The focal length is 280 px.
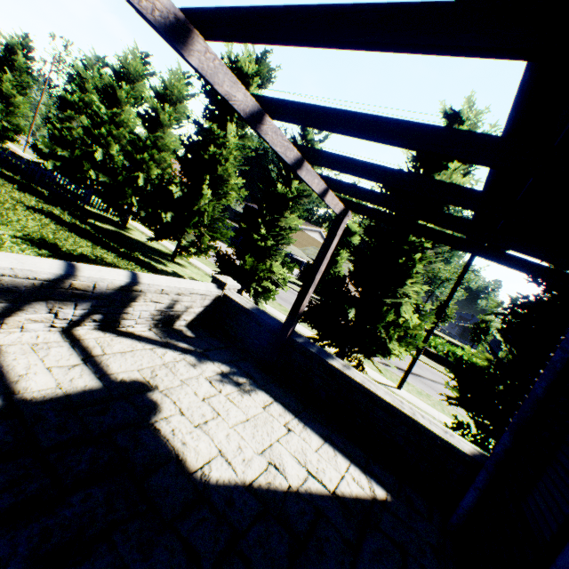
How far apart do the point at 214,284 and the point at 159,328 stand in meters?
1.30

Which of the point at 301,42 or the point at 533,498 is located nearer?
the point at 301,42

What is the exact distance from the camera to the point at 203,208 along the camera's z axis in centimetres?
1487

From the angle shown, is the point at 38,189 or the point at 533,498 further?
the point at 38,189

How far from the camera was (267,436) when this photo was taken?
3.37 metres

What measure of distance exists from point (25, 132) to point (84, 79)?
18586 millimetres

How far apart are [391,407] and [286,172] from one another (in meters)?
11.0

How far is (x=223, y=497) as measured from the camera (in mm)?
2391

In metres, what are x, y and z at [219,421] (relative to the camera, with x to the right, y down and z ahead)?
(-0.74, 1.56, 3.23)

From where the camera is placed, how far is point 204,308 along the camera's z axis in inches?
213

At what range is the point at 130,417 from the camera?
2736 mm

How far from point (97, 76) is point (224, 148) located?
655 inches

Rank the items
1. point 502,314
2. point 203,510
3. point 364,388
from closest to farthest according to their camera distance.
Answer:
point 203,510
point 364,388
point 502,314

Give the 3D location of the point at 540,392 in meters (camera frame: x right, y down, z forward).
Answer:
(2.68, 1.13, 2.98)

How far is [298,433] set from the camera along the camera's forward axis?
3.70m

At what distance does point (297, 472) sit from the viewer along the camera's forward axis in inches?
120

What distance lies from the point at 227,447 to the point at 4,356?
2341mm

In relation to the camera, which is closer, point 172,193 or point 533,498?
point 533,498

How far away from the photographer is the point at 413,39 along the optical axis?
43.5 inches

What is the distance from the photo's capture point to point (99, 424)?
2.51 metres

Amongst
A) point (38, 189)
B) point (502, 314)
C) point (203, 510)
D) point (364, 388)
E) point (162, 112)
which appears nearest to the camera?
point (203, 510)

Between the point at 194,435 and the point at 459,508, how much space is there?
122 inches

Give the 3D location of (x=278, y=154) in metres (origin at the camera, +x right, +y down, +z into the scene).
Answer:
(-0.06, -1.25, 2.72)
